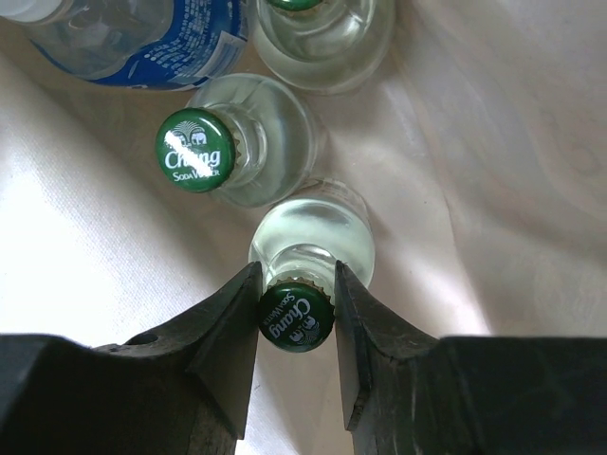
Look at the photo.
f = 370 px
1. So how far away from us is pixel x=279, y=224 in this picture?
Seen from the camera, pixel x=279, y=224 lies at a depth of 0.174 meters.
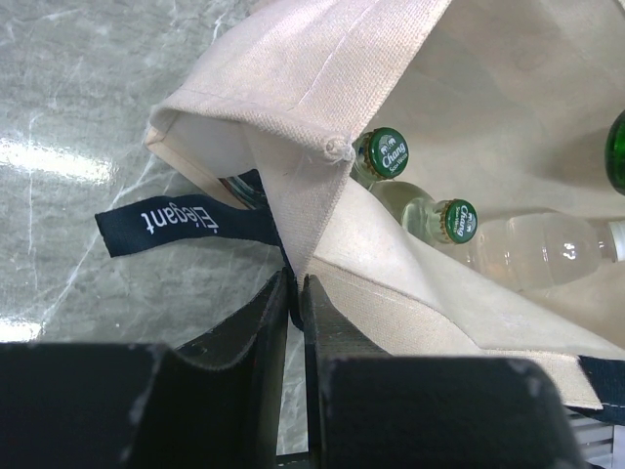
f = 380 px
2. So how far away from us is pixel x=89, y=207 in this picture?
Seen from the camera, pixel x=89, y=207 lies at a depth of 0.285 meters.
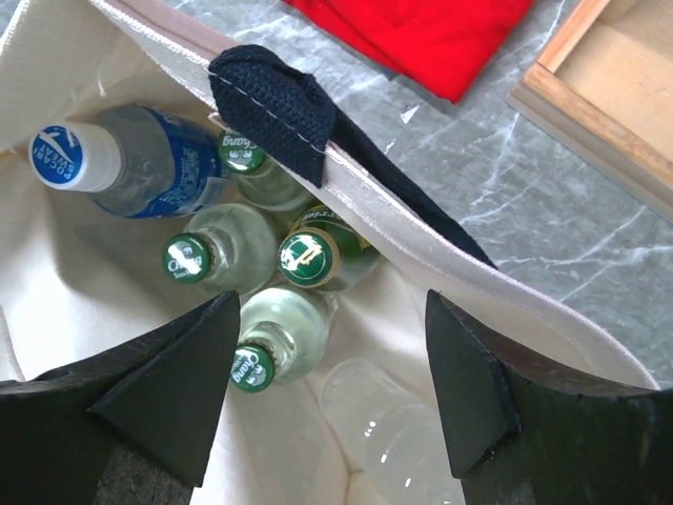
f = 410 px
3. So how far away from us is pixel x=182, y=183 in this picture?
Seen from the camera, pixel x=182, y=183 lies at a depth of 0.227 meters.
